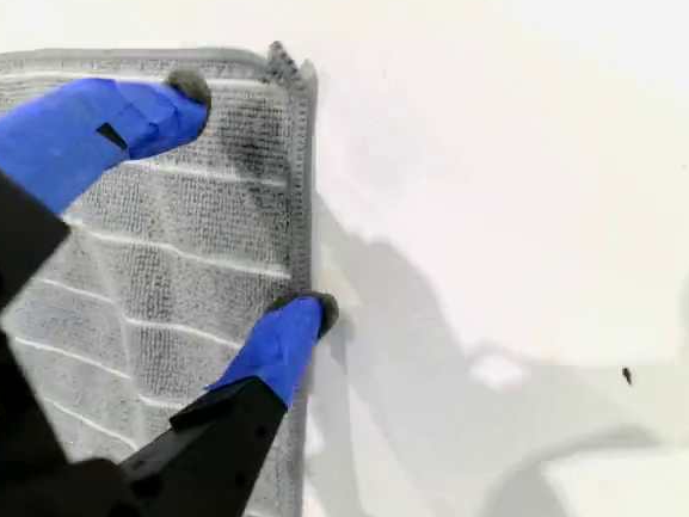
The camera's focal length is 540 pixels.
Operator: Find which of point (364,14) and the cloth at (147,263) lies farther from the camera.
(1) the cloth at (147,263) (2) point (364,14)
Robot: (1)
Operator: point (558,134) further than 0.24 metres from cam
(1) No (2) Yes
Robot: (1)
